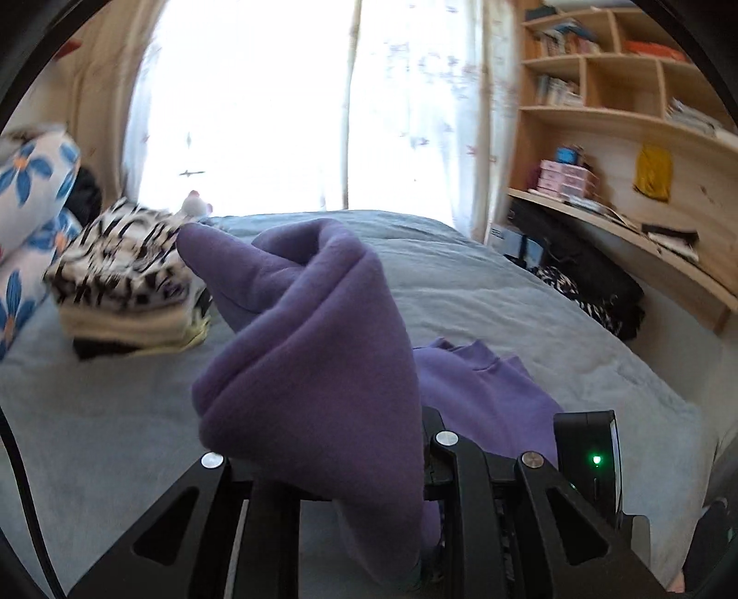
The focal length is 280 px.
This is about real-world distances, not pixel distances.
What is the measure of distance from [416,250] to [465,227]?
646 mm

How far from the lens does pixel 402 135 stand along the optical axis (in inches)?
44.11

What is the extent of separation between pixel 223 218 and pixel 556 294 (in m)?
1.247

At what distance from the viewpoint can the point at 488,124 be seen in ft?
3.563

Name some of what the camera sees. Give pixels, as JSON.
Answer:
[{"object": "sweatshirt", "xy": [323, 350]}, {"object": "bright curtained window", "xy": [300, 102]}]

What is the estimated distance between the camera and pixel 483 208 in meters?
1.314

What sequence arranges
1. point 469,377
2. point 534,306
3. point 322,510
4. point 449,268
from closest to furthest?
point 322,510 < point 469,377 < point 534,306 < point 449,268

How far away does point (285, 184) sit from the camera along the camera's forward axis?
1.162 metres

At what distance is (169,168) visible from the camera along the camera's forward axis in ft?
3.181

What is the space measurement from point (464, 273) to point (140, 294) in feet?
2.402

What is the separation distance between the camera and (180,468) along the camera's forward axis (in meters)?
0.189

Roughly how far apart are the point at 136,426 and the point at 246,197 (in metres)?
1.181

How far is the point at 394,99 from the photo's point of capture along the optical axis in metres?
1.010

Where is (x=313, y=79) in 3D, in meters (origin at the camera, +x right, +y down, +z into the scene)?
(-0.233, -1.007, 0.906)

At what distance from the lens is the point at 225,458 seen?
6.7 centimetres

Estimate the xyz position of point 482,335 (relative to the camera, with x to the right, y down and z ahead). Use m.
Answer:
(0.211, 0.041, 0.491)

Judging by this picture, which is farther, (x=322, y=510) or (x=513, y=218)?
(x=513, y=218)

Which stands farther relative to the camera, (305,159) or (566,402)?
(305,159)
